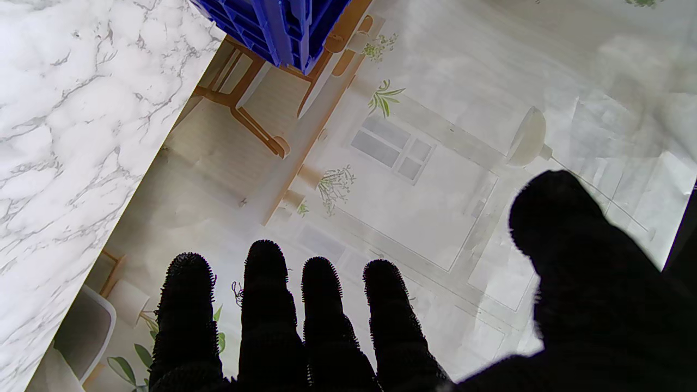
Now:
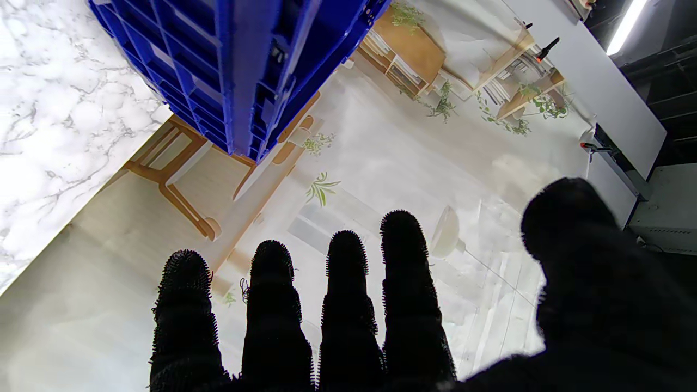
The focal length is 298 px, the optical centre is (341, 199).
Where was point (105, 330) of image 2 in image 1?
[208, 234]
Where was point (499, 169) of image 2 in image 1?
[608, 57]
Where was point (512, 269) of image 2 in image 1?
[609, 178]
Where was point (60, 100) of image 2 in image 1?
[129, 19]
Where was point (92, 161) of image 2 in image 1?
[169, 84]
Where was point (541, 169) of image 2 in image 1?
[671, 51]
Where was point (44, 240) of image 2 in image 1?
[148, 159]
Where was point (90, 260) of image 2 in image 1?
[187, 178]
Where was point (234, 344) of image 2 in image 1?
[312, 247]
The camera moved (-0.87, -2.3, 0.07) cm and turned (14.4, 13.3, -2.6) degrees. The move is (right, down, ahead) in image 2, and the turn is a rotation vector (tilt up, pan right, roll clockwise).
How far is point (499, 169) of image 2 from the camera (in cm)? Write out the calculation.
Match in image 1: (608, 57)
Lens distortion: small
Without the rotation = (608, 57) rotated by (-14.4, -13.3, 2.6) degrees = (494, 163)
Disparity in y = 163 - 169 = -6 px, too small to triangulate
Depth ≈ 85.1 cm
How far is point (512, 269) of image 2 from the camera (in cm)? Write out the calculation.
Match in image 1: (609, 178)
Lens distortion: small
Without the rotation = (609, 178) rotated by (-14.4, -13.3, 2.6) degrees = (506, 260)
Disparity in y = 260 - 269 = -9 px, too small to triangulate
Depth ≈ 74.2 cm
